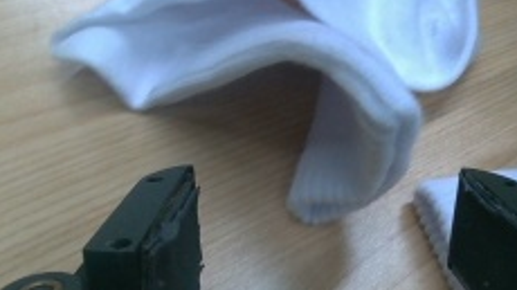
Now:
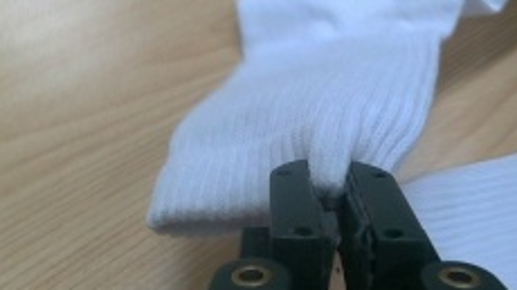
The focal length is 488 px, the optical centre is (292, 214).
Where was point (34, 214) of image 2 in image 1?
[84, 154]
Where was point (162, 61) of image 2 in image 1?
hidden
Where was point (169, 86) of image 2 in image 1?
hidden
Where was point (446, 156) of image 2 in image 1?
out of view
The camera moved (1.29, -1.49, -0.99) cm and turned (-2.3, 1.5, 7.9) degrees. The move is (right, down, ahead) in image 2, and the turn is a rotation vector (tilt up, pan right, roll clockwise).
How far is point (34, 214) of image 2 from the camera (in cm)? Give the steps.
Match in image 1: (84, 154)
Lens distortion: small
With the camera's turn undone = (84, 154) rotated by (2.3, -1.5, -7.9) degrees = (60, 164)
Parallax in y = 164 − 214 = -50 px
Pixels from centre = 164 − 214 = -50 px
Depth = (focal length × move down − pixels from centre × move ahead) ÷ parallax = (488 × (-1.49) − (-50) × (-0.99)) ÷ (-50) = (-727.12 − 49.5) ÷ (-50) = -776.62 ÷ (-50) = 15.5 cm
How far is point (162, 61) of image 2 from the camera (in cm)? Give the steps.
Match in image 1: hidden, so can't triangulate
Depth by eye ≈ 19.0 cm
